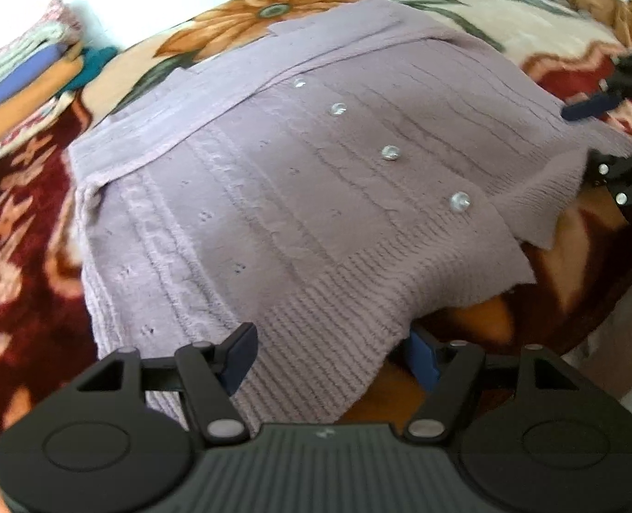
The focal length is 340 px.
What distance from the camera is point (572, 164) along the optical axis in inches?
6.69

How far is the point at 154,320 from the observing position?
0.586ft

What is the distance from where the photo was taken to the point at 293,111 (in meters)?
0.27

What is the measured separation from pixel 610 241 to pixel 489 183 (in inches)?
3.84

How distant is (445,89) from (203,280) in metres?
0.26

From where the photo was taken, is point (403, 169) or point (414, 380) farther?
point (403, 169)

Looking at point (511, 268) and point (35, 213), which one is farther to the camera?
point (35, 213)

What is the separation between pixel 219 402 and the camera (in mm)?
69

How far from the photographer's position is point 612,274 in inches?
6.05

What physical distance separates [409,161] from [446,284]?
0.10 metres

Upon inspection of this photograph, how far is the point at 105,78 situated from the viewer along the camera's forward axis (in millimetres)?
550

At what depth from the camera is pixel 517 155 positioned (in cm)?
21.8

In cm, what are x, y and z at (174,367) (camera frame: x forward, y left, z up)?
(9.0, 4.1, -3.2)

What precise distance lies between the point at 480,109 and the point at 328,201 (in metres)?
0.17

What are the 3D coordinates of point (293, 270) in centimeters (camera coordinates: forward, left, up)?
(18.6, 1.2, -0.7)

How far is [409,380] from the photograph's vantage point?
0.14 meters

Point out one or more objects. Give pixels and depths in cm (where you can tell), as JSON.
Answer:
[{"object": "lilac knitted cardigan", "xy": [275, 184], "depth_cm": 22.5}, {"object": "floral blanket", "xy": [8, 249]}]

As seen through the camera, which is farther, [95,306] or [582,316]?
[95,306]
